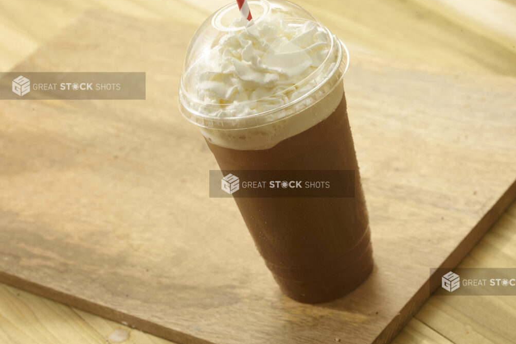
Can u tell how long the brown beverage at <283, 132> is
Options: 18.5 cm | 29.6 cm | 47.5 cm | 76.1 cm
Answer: 18.5 cm
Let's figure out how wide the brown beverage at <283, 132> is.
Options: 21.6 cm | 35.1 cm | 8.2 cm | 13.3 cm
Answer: 8.2 cm
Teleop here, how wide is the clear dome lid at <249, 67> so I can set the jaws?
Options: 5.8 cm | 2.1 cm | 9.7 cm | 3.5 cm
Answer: 9.7 cm
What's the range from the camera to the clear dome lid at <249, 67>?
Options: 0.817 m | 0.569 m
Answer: 0.569 m
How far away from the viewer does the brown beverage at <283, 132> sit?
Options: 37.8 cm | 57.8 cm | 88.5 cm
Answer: 57.8 cm
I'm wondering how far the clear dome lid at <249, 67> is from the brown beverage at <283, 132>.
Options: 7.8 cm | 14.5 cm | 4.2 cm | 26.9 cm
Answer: 4.2 cm
